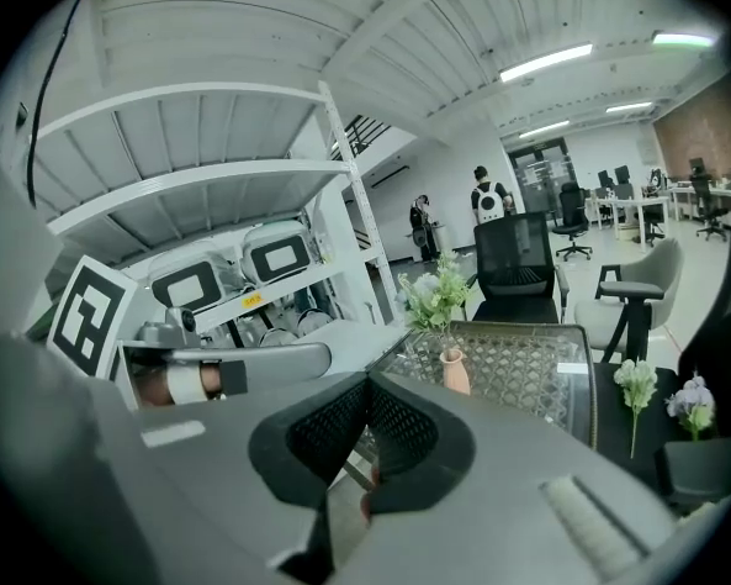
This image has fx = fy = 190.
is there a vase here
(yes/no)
yes
